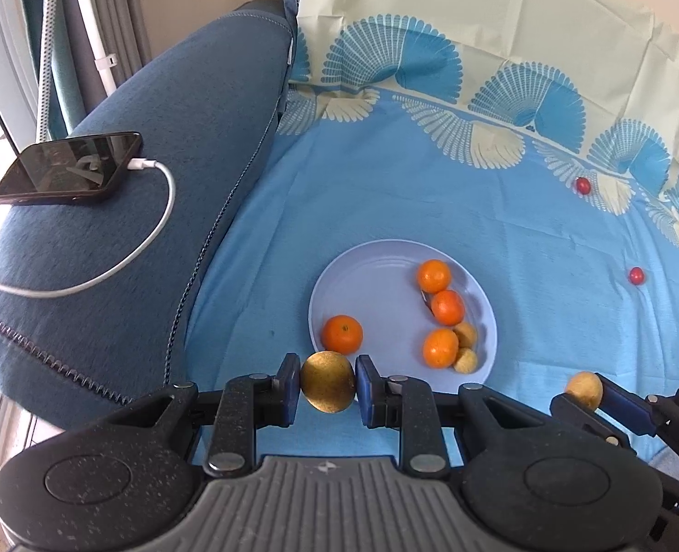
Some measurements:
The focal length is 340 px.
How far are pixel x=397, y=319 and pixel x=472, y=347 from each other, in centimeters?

Approx. 8.3 cm.

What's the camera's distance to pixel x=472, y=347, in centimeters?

Approx. 32.5 cm.

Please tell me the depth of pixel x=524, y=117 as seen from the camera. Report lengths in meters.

Approx. 0.551 m.

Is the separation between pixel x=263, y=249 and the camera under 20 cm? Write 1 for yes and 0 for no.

0

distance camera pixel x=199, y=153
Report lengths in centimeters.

Approx. 30.0 cm.

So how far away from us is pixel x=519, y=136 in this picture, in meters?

Approx. 0.562 m.

